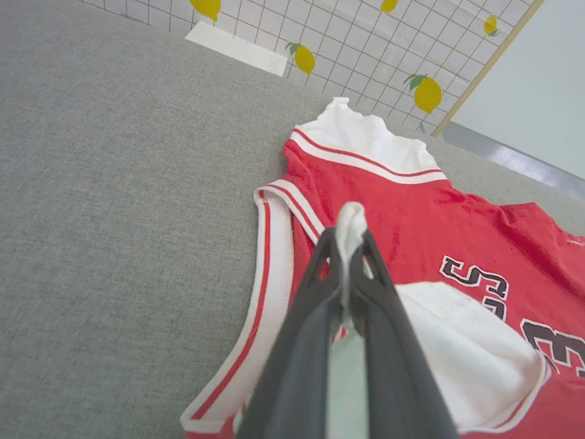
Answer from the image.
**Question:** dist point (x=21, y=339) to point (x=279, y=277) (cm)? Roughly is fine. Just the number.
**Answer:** 13

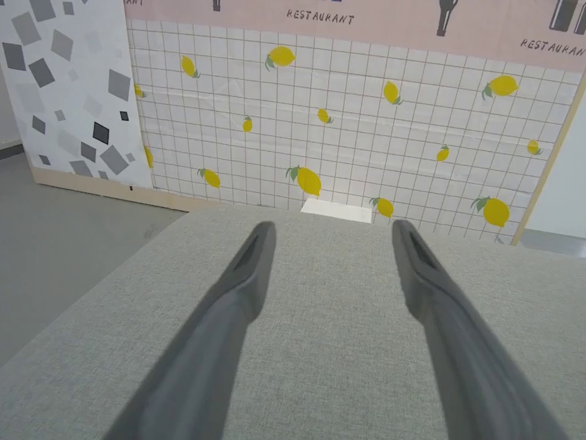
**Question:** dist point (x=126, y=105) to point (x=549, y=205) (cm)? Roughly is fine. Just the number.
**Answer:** 150

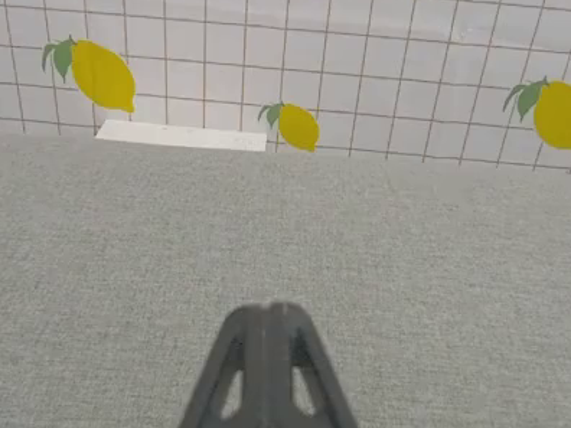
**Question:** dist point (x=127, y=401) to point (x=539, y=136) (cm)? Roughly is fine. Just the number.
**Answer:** 82

